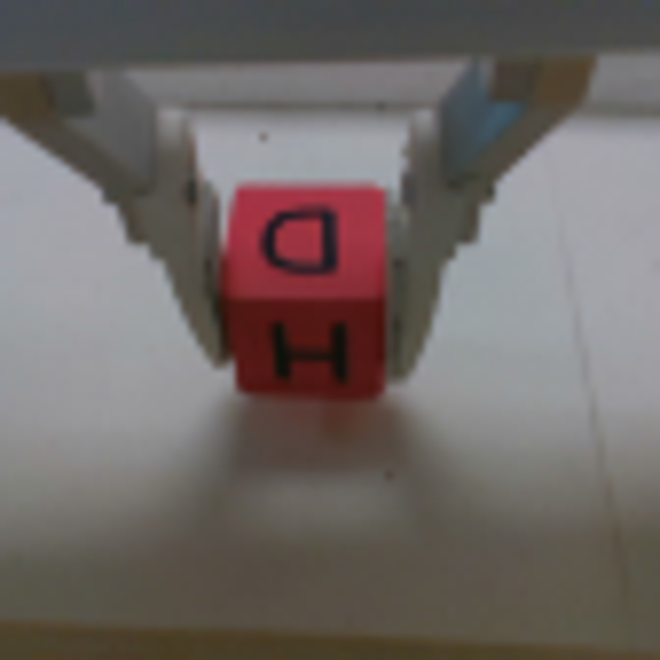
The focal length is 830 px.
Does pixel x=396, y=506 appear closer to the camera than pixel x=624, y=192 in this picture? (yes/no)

yes

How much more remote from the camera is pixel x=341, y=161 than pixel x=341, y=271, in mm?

92mm

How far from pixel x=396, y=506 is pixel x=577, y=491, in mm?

40mm

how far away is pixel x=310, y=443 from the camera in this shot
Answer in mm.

194mm

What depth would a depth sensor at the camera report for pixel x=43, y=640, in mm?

166mm

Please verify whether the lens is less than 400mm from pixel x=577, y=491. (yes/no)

yes

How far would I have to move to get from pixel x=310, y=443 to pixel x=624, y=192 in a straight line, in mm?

130mm

